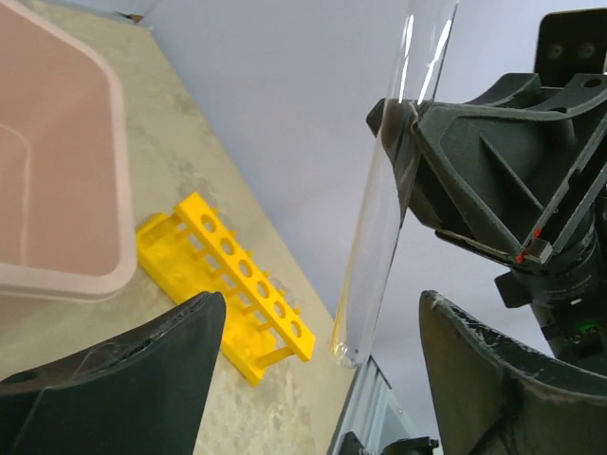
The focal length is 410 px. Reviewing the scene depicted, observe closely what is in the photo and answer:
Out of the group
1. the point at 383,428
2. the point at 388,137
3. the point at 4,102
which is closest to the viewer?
the point at 388,137

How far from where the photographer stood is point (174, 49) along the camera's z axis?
0.743 meters

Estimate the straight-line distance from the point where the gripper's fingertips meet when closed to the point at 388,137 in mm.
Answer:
65

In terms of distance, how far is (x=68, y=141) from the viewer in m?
0.343

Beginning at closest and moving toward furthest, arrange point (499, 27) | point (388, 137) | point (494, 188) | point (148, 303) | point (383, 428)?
point (388, 137) → point (494, 188) → point (148, 303) → point (499, 27) → point (383, 428)

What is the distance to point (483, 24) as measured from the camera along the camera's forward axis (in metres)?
0.573

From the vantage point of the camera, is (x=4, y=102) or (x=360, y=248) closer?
(x=360, y=248)

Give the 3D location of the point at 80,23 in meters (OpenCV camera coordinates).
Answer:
(-0.303, -0.279, 0.585)

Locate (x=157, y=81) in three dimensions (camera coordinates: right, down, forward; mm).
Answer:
(-229, -231, 669)

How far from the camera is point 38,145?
367mm

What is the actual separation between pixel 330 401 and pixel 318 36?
0.579m

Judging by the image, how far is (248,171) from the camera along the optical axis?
758 millimetres

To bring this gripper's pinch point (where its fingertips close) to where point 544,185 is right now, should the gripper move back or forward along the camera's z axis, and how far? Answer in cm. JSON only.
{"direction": "forward", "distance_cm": 2.7}

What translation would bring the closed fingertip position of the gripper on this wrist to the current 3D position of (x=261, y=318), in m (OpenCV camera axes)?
(-0.062, 0.098, 0.412)

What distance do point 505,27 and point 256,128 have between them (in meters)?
0.425

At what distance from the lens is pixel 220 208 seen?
643 millimetres

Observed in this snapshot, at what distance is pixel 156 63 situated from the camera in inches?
27.29

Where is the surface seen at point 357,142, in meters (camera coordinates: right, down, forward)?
(0.091, -0.142, 0.681)

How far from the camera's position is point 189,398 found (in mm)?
117

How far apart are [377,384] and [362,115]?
0.499 meters

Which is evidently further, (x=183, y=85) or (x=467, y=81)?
(x=183, y=85)

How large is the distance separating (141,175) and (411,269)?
454 mm

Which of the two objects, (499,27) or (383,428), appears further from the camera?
(383,428)

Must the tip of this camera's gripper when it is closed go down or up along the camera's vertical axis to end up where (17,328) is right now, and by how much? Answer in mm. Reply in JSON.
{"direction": "down", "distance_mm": 53}

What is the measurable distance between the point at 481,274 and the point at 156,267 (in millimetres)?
509

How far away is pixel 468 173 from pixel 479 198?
0.011m

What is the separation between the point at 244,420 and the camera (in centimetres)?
47.4
